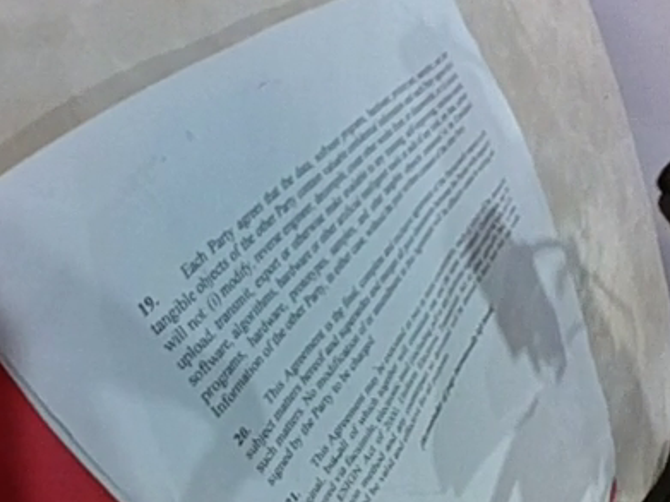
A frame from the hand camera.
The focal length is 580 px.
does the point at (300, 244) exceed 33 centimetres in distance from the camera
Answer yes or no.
no

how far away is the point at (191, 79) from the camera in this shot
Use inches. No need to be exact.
5 inches

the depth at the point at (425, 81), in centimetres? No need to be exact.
20 centimetres

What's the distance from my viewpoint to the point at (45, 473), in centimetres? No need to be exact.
9 centimetres

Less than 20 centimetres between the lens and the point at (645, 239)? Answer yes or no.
no

